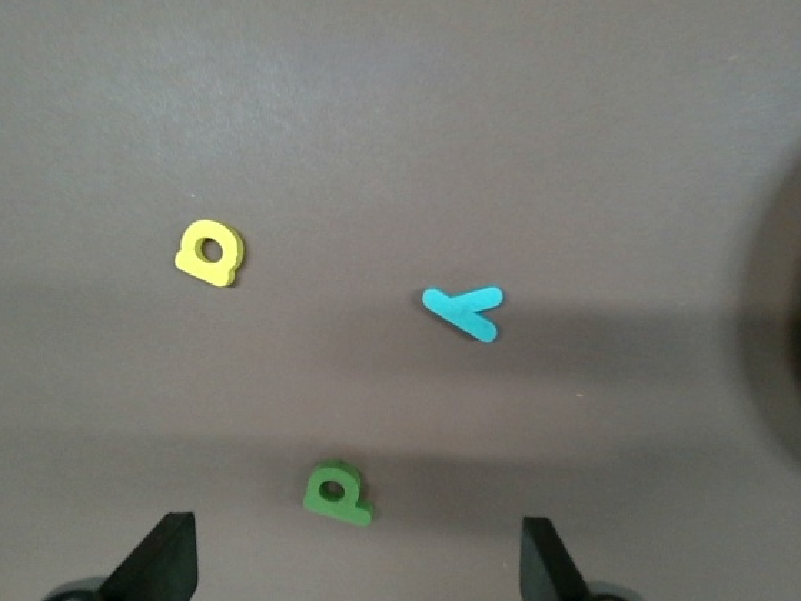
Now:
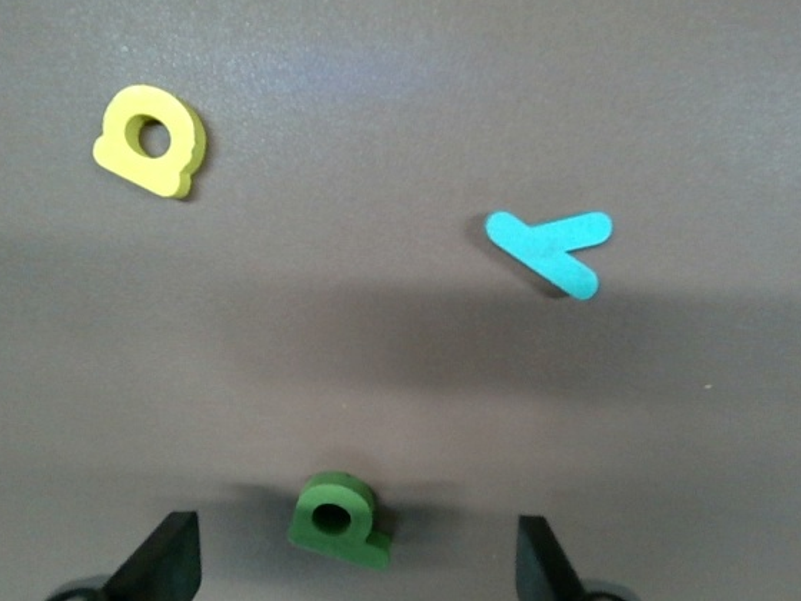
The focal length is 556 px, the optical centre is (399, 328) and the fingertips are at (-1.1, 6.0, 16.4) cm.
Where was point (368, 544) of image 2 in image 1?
[357, 507]
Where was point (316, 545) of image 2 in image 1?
[322, 509]
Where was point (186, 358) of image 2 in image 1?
[233, 386]
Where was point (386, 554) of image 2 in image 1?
[370, 514]
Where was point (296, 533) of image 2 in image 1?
[308, 500]
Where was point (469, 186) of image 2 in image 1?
[412, 271]
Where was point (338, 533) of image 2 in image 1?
[336, 500]
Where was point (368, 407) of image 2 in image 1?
[353, 415]
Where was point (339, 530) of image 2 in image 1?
[337, 498]
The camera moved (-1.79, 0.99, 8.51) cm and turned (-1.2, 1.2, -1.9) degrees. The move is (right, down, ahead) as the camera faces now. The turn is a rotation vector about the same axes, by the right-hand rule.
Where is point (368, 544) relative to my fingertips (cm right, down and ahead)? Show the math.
Same point in image 1: (357, 507)
Lens distortion: small
Corrected for the turn = (357, 507) rotated by (1.2, -1.2, 1.9) degrees = (340, 493)
Parallax in y = 493 − 544 = -51 px
Pixels from centre = 493 − 328 = 165 px
Depth = (focal length × move down − pixels from centre × move ahead) ÷ parallax = (556 × 0.99 − 165 × 8.51) ÷ (-51) = (550.44 − 1404.15) ÷ (-51) = -853.71 ÷ (-51) = 16.7 cm
Right of the camera = (x − centre x) × depth ÷ focal length = (368 − 399) × 16.7 ÷ 556 = -0.9 cm
Down from the camera = (y − centre y) × depth ÷ focal length = (544 − 328) × 16.7 ÷ 556 = 6.5 cm
Offset = (right, down, depth) − fingertips = (-0.9, 6.5, 16.7) − (-1.1, 6.0, 16.4) = (0.2, 0.5, 0.3) cm
Between the fingers? yes
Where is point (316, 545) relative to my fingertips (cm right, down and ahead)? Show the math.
Same point in image 1: (322, 509)
Lens distortion: small
Corrected for the turn = (322, 509) rotated by (1.2, -1.2, 1.9) degrees = (305, 494)
Parallax in y = 494 − 545 = -51 px
Pixels from centre = 494 − 328 = 166 px
Depth = (focal length × move down − pixels from centre × move ahead) ÷ parallax = (556 × 0.99 − 166 × 8.51) ÷ (-51) = (550.44 − 1412.66) ÷ (-51) = -862.22 ÷ (-51) = 16.9 cm
Right of the camera = (x − centre x) × depth ÷ focal length = (316 − 399) × 16.9 ÷ 556 = -2.5 cm
Down from the camera = (y − centre y) × depth ÷ focal length = (545 − 328) × 16.9 ÷ 556 = 6.6 cm
Offset = (right, down, depth) − fingertips = (-2.5, 6.6, 16.9) − (-1.1, 6.0, 16.4) = (-1.4, 0.6, 0.5) cm
Between the fingers? yes
